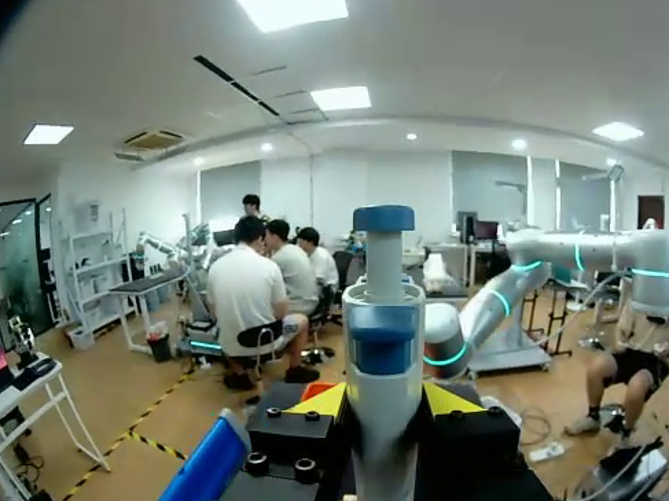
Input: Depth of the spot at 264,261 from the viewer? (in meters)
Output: 1.74 meters, roughly.
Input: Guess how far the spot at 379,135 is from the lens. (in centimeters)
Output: Around 432 centimeters.
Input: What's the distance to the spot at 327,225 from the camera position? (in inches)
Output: Maybe 219 inches.
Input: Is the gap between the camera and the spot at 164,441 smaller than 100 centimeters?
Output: No.
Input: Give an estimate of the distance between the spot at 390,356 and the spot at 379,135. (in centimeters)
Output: Looks like 468 centimeters.
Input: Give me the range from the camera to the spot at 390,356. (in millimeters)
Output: About 74 millimeters.
